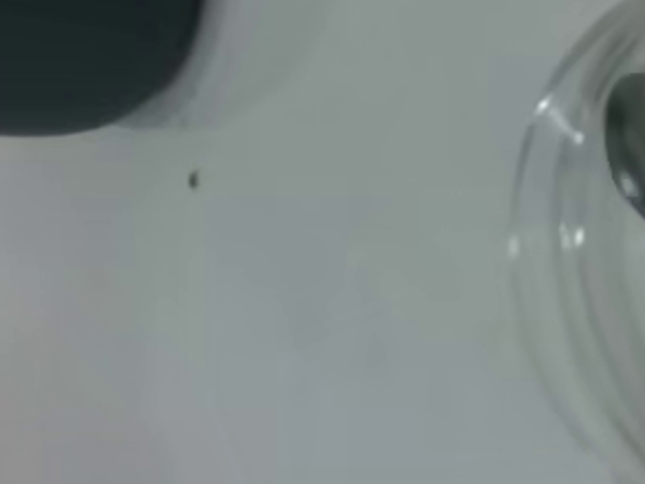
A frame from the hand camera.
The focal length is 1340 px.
### Find out if point (142, 367) is farther than 80 cm from the camera
Answer yes or no.
No

### Find out if point (80, 409) is farther than 20 cm from the camera
Answer yes or no.
Yes

### Find out if point (71, 200) is farther than 51 cm from the camera
Answer yes or no.
No

### Find out if point (157, 171) is farther than 52 cm from the camera
Answer yes or no.
No

### Find out if point (343, 416) is farther than 60 cm from the camera
Answer yes or no.
No

### Find out if point (420, 266) is farther than 10 cm from the camera
Answer yes or no.
Yes

### If I'm looking through this camera, how far away is point (484, 102)?
Somewhere near 25.0 cm.

### Now find how far point (71, 200) is from point (142, 367).
The distance is about 5.8 cm.

